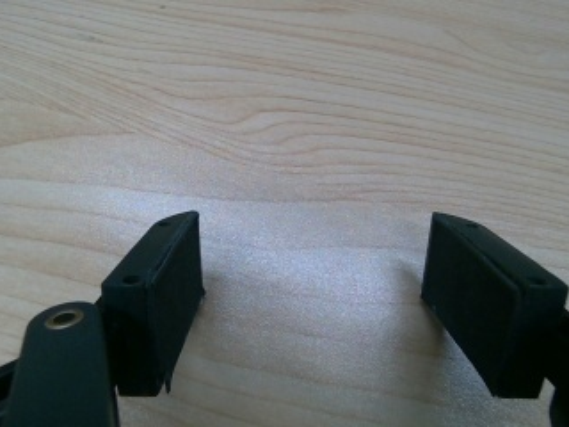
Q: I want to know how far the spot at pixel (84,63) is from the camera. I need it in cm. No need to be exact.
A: 15 centimeters.
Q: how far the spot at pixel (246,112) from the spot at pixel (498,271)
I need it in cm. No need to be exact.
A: 10 centimeters.
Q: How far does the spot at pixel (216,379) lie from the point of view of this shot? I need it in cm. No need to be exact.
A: 9 centimeters.
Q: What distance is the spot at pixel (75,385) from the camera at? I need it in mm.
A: 49 millimeters.
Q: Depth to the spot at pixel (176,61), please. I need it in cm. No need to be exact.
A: 15 centimeters.
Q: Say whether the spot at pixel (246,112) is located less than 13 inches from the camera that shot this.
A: Yes.
